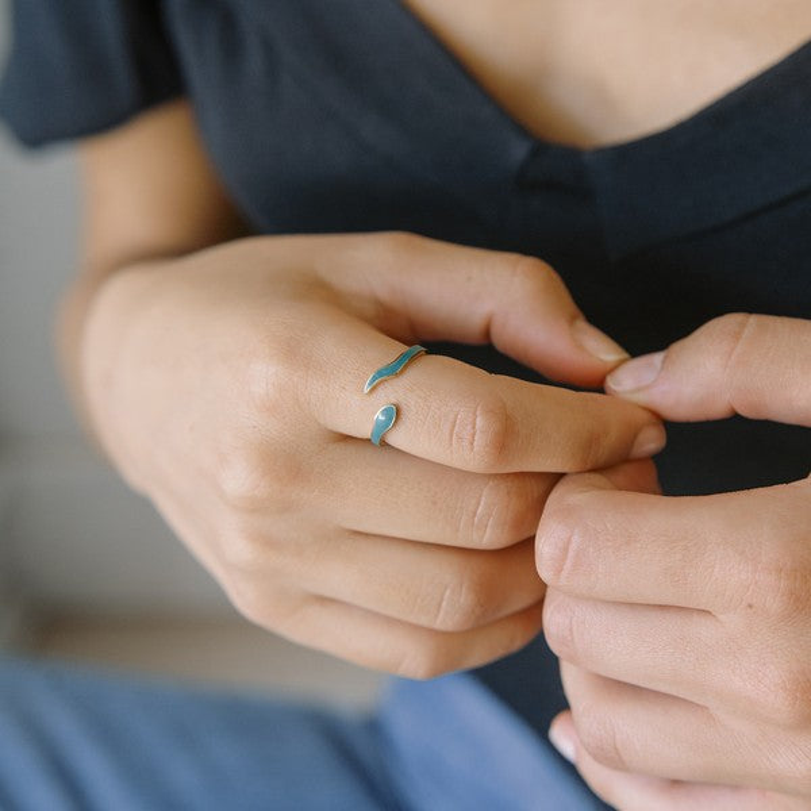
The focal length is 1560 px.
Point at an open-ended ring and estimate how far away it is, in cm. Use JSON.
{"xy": [389, 408], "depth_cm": 27.1}
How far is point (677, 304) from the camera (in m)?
0.316
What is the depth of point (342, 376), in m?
0.276
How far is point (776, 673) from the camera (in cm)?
25.7
